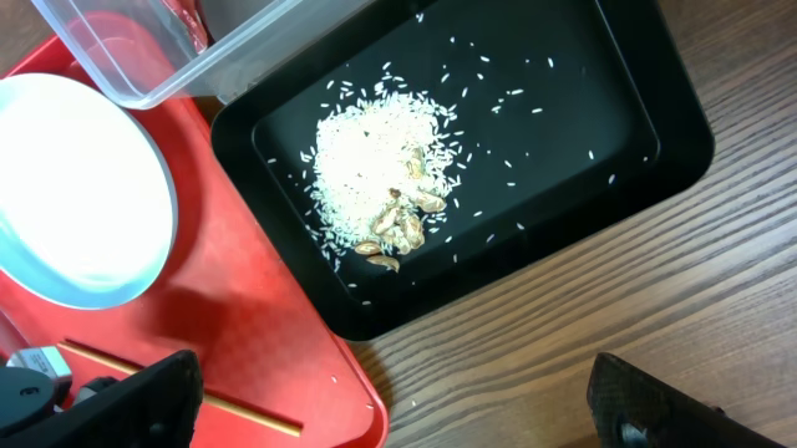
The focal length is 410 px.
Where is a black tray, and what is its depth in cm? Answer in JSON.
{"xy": [615, 98], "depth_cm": 26.4}
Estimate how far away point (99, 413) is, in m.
0.064
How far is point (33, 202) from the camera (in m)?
0.333
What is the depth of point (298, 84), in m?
0.277
